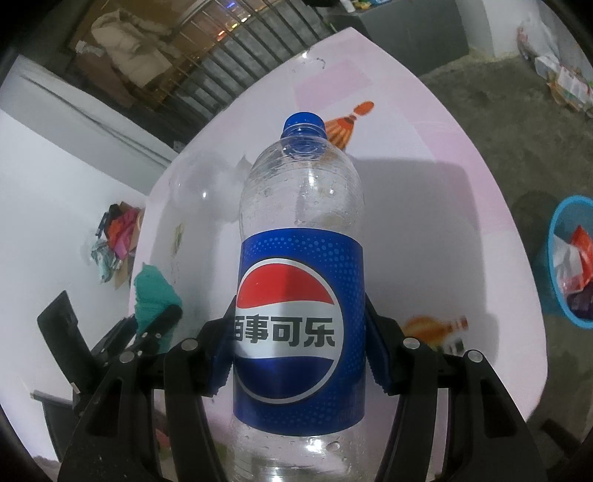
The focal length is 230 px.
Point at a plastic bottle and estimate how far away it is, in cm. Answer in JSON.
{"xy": [297, 425], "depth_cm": 6.5}
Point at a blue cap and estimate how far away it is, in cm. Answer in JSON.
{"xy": [301, 122], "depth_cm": 12.9}
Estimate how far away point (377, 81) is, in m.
0.17
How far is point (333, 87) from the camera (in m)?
0.21
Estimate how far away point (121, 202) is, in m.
0.99
